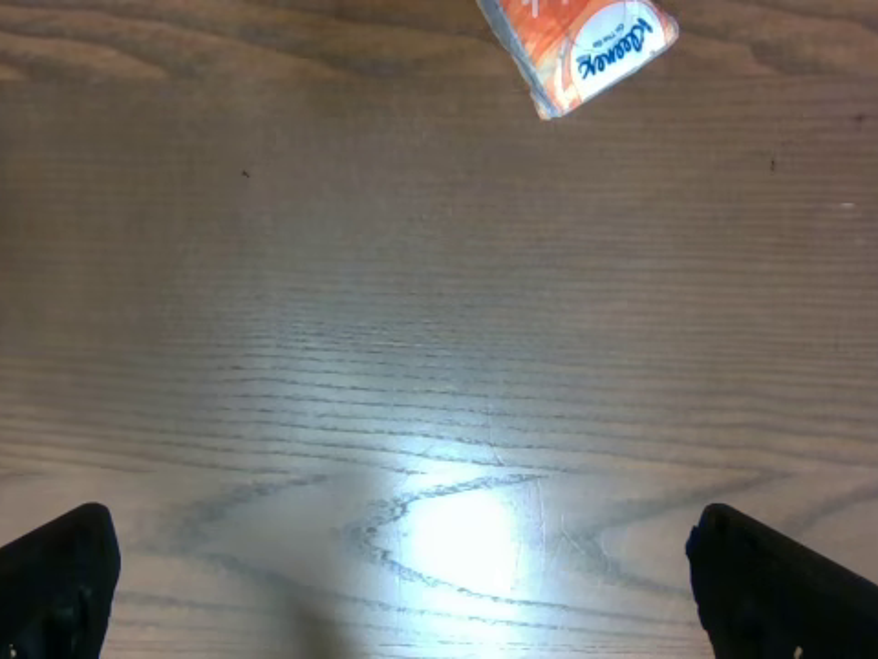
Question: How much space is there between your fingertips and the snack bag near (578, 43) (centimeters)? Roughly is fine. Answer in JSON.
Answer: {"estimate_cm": 19}

